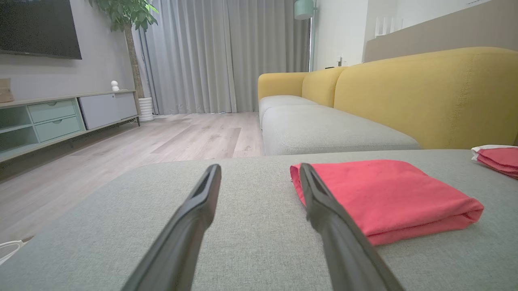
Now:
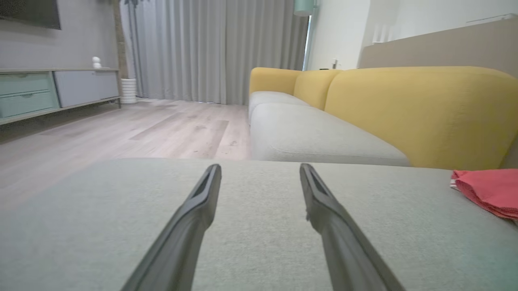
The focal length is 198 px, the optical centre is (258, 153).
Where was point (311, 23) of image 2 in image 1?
[313, 25]
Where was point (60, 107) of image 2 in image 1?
[87, 129]
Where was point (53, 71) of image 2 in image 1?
[78, 97]
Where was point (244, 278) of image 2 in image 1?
[266, 237]
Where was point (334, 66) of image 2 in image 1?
[339, 63]
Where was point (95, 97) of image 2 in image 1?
[116, 118]
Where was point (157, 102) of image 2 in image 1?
[172, 117]
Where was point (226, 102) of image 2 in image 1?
[237, 111]
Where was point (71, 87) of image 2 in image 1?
[94, 110]
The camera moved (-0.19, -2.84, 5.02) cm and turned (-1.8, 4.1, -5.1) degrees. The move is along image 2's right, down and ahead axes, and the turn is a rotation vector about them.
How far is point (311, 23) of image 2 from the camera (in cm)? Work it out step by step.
In image 1: (313, 25)
Lens distortion: small
Corrected for the turn = (313, 25) rotated by (1.8, -4.1, 5.1) degrees = (310, 23)
Disparity in x = 310 - 311 = -1 px, too small to triangulate
Estimated depth ≈ 315.2 cm
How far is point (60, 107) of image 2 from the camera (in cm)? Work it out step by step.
In image 1: (87, 129)
Lens distortion: too large to triangulate
Estimated depth ≈ 166.9 cm
